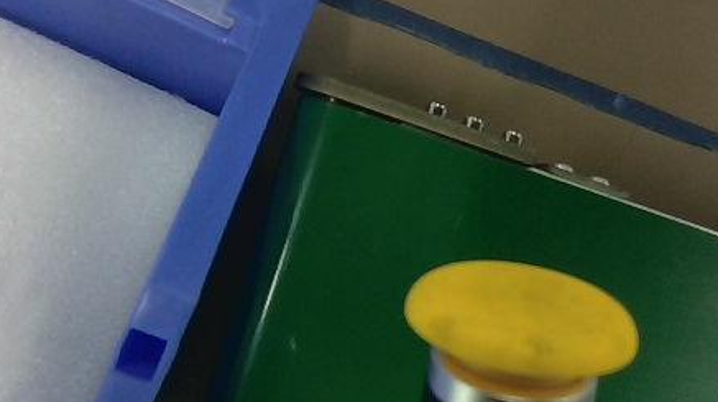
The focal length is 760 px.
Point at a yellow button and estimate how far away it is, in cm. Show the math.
Pixel: (534, 327)
Endpoints: (404, 308), (636, 344)
Apparent size = √((636 − 404)² + (344 − 308)²) = 235 px
Actual size ≈ 4.4 cm
Distance from the camera = focal length × actual size / apparent size = 760 × 4.4 / 235 = 14.2 cm
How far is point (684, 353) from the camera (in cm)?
27.9
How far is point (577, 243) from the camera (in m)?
0.263
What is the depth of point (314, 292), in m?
0.244
